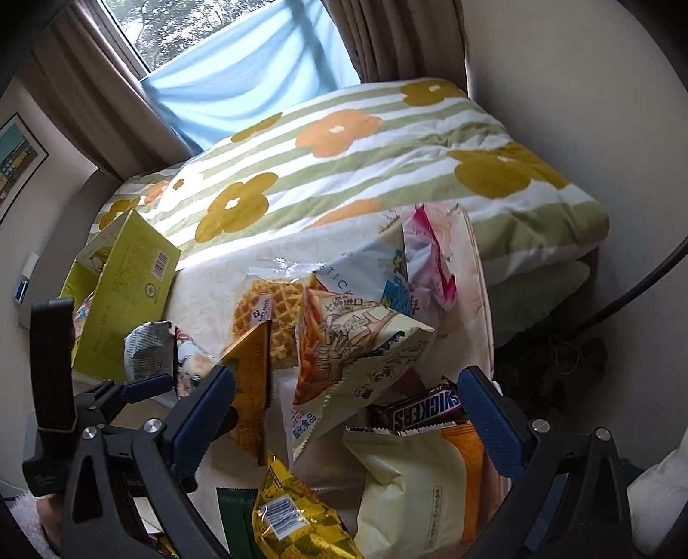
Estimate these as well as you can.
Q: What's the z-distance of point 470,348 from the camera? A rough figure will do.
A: approximately 192 mm
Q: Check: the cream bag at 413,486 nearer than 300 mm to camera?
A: yes
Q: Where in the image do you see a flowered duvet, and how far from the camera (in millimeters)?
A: 344,172, 638 mm
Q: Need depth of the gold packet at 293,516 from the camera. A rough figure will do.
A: approximately 129 mm
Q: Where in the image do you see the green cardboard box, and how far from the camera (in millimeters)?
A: 125,310, 249 mm
